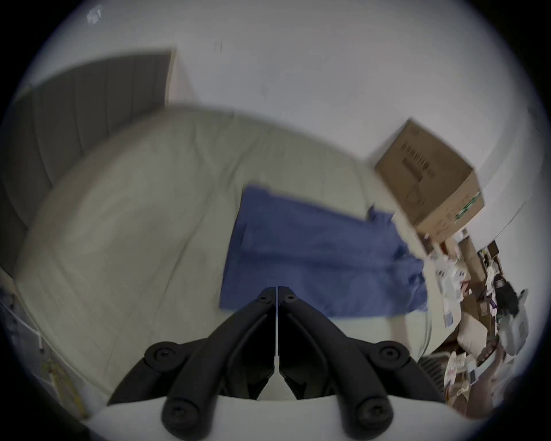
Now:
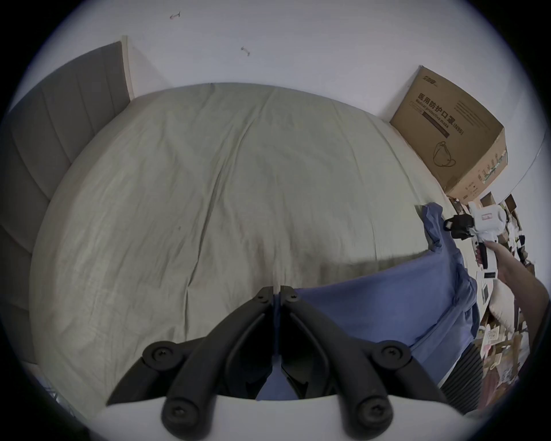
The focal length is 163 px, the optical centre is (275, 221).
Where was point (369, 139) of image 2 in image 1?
[344, 176]
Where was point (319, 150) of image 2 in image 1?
[298, 177]
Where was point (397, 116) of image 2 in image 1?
[382, 161]
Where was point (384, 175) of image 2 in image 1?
[347, 203]
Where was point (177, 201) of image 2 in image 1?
[198, 186]
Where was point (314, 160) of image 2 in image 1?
[292, 183]
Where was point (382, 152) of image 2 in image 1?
[352, 187]
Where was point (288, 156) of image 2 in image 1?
[275, 176]
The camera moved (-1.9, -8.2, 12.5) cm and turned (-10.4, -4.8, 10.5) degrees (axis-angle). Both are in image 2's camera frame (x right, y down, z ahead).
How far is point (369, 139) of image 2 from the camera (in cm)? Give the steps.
Same point in image 1: (344, 176)
Lens distortion: too large to triangulate
Depth by eye ~ 46.1 cm
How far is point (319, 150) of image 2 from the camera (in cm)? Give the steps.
Same point in image 1: (298, 177)
Lens distortion: too large to triangulate
Depth by eye ~ 33.7 cm
